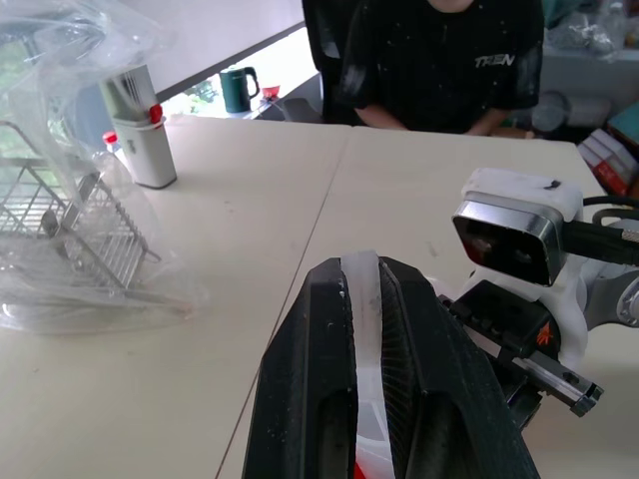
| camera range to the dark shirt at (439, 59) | 90.7cm |
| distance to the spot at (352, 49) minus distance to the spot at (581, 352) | 75.7cm |
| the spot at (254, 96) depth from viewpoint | 160.0cm |
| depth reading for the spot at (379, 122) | 103.4cm |
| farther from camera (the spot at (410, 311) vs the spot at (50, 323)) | the spot at (50, 323) |
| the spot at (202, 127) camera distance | 73.6cm |
